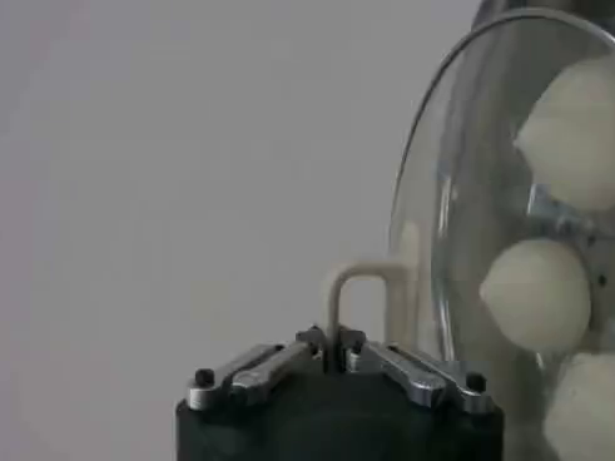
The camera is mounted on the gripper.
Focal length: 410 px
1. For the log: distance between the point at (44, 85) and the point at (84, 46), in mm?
69 mm
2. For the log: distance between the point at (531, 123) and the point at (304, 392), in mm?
199 mm
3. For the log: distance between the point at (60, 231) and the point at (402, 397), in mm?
517 mm
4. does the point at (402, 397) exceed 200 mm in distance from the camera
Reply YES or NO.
NO
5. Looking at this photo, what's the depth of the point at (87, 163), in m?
0.512 m
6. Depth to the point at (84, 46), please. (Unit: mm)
508 mm
